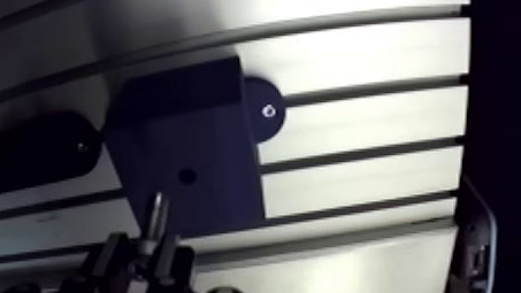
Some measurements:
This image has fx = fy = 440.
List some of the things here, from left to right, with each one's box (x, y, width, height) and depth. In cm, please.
- dark blue block: [105, 57, 160, 180], 22.1 cm
- black plastic part: [245, 77, 41, 67], 27.3 cm

